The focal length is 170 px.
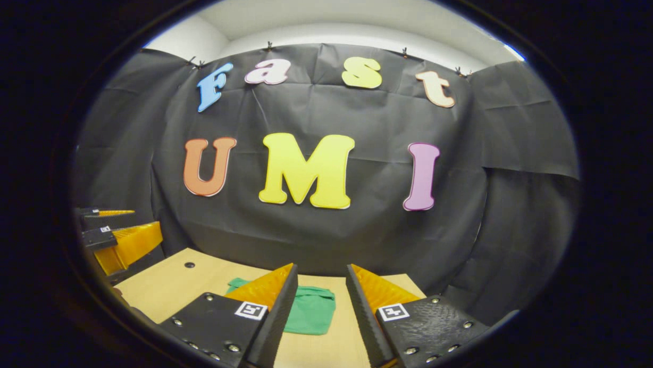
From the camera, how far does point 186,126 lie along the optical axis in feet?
2.040

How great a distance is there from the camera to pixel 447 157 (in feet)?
2.089

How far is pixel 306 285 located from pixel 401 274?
1.468 feet

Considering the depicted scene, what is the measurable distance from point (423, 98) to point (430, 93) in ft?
0.225

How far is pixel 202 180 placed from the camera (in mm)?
616

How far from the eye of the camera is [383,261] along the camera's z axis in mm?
644

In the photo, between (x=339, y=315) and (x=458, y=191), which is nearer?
(x=339, y=315)

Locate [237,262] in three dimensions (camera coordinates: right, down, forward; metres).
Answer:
(-0.410, 0.406, 0.625)

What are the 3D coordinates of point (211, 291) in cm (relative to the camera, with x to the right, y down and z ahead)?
(-40.9, 42.3, 37.7)

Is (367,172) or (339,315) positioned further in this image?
(367,172)

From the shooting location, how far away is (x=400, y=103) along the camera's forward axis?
684 millimetres

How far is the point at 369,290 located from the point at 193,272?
0.750 m

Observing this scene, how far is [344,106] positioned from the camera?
68.1 centimetres

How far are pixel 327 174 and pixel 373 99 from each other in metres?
0.465

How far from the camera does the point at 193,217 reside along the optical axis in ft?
1.978

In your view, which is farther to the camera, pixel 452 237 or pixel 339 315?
pixel 452 237

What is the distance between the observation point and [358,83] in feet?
2.308

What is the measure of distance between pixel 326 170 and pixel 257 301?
58.7 centimetres

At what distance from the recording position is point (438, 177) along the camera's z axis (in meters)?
0.632

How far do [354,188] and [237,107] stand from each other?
0.689 meters

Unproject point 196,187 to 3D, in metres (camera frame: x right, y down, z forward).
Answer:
(-0.593, 0.011, 0.611)
